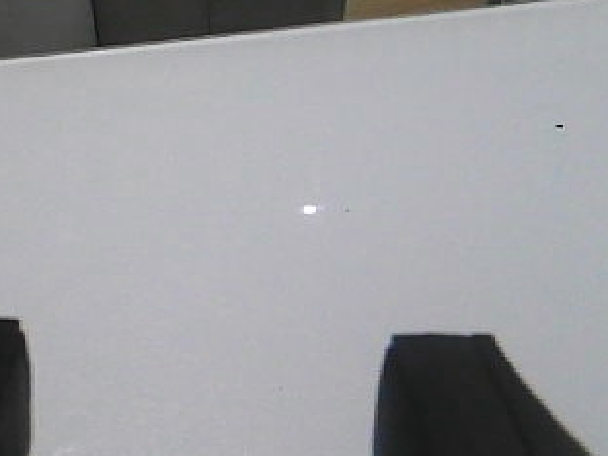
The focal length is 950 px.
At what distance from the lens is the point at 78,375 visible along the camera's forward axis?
46.7 centimetres

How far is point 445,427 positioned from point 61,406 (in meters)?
0.383

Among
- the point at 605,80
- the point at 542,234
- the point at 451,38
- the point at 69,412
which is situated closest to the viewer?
the point at 69,412

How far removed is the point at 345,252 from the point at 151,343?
4.84 inches

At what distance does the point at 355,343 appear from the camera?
48.2cm

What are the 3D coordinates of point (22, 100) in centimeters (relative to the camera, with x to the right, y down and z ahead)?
(-20.6, -9.3, 68.0)

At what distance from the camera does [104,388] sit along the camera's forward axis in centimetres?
45.9

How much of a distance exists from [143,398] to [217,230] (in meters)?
0.131

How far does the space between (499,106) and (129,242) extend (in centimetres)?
27.1

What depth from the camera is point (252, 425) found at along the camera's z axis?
442mm

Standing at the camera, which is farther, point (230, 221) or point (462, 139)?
point (462, 139)

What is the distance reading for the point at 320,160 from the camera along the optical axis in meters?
0.608

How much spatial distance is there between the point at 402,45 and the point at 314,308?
29.3cm

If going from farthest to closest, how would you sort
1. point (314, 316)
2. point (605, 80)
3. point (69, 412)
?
point (605, 80)
point (314, 316)
point (69, 412)

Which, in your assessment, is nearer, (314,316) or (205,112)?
(314,316)

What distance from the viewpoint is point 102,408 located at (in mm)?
450

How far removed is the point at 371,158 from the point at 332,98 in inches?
3.14

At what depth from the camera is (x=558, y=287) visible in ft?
1.681

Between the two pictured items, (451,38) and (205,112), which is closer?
(205,112)

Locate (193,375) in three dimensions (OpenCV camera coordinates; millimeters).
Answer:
(-54, 71, 467)

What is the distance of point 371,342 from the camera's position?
19.03 inches

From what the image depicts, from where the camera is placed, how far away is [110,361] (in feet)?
1.555

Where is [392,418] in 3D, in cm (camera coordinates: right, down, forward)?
(0.9, 2.1, 10.7)
